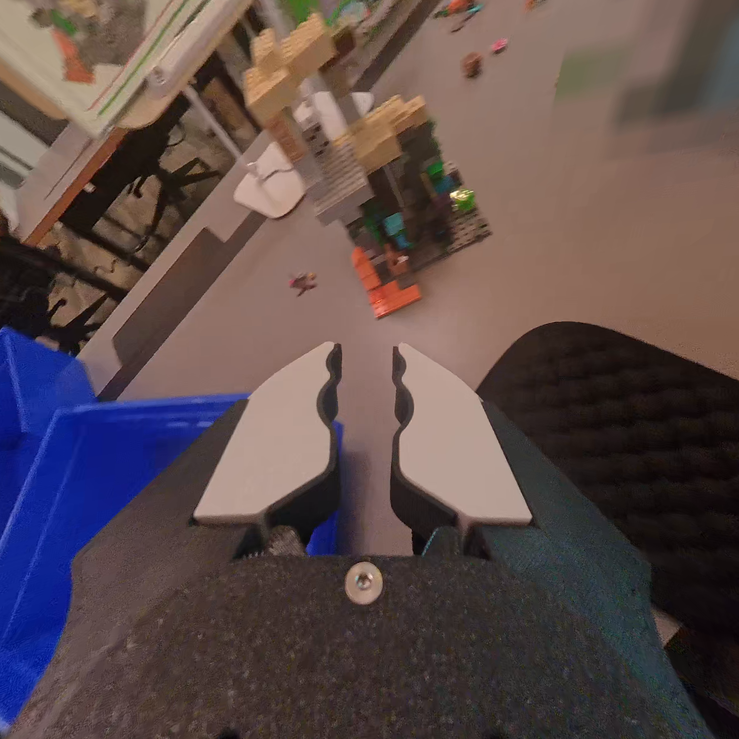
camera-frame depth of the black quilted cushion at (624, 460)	7 inches
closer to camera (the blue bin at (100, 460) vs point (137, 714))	point (137, 714)
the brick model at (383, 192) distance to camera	12 inches
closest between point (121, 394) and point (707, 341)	point (707, 341)
